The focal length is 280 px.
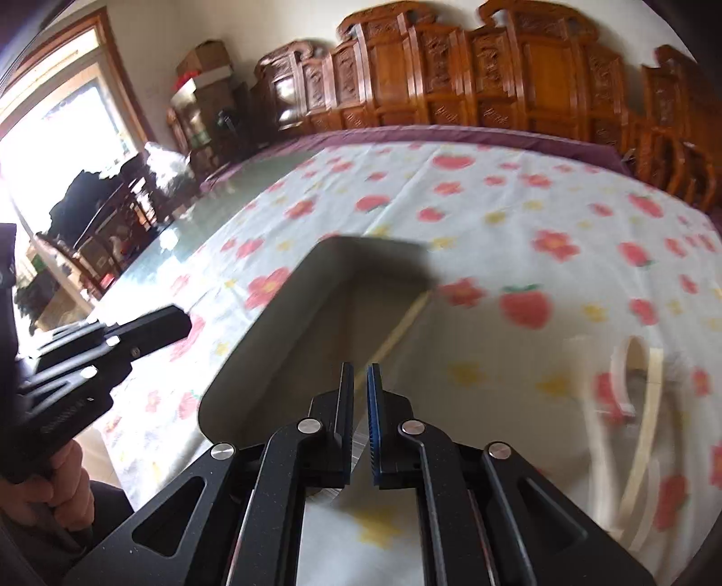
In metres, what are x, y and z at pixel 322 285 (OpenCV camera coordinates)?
(-0.037, -0.019, 0.275)

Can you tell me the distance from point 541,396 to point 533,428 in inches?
1.03

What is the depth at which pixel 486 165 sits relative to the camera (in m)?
0.41

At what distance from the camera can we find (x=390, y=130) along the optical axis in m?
1.03

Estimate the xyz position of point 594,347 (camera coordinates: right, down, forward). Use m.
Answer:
(0.198, 0.036, 0.169)

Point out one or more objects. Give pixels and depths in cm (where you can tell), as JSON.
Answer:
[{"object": "metal utensil handle", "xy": [357, 451]}, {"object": "tray", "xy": [271, 343], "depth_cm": 22.8}]

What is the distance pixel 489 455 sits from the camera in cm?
6.5

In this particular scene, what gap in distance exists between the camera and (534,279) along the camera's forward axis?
0.762ft

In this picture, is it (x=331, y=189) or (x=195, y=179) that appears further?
(x=195, y=179)

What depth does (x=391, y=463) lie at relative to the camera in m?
0.07

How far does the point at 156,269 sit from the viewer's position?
19.21 inches

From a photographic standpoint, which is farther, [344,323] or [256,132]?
[256,132]

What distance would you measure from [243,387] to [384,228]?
0.25 m

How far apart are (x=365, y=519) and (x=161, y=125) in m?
2.34

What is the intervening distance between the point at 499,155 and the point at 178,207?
5.765 ft

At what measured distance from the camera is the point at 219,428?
178mm

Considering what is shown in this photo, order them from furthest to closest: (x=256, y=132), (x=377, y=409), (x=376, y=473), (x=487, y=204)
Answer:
(x=256, y=132) → (x=487, y=204) → (x=377, y=409) → (x=376, y=473)

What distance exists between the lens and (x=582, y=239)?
0.808 ft
